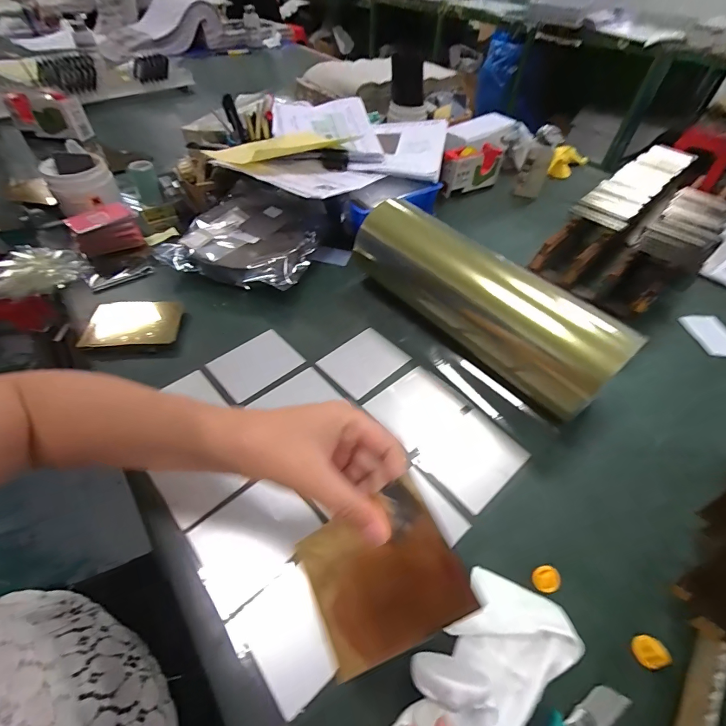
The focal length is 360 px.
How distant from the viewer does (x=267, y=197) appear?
638mm

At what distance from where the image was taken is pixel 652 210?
22.76 inches

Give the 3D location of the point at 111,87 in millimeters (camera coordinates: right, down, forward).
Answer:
(-705, -771, 1018)

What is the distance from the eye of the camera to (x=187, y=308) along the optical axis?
0.534 metres

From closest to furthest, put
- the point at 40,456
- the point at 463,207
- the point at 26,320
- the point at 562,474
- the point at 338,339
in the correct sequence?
the point at 40,456, the point at 562,474, the point at 338,339, the point at 463,207, the point at 26,320

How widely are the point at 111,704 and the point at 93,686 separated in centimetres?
2.2

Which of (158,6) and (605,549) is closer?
(605,549)

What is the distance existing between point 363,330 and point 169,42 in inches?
65.10

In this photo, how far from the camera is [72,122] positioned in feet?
2.629

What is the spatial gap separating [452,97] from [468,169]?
0.296m

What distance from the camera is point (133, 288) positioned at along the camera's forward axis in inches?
21.61

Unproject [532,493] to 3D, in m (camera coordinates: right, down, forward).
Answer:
(0.176, 0.135, 0.376)

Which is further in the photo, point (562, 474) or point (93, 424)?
point (562, 474)

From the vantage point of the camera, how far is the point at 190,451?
25.4 centimetres

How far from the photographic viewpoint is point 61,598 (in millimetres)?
374

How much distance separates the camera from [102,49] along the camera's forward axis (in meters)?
1.357

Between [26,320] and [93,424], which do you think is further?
[26,320]

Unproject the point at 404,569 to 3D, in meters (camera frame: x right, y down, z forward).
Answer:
(0.045, 0.225, 0.396)

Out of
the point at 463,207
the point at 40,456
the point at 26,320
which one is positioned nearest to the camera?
the point at 40,456

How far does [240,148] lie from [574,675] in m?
0.827

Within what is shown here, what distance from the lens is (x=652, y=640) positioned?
0.289 meters

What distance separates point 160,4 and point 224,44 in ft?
0.933

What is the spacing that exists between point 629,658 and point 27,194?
43.05 inches
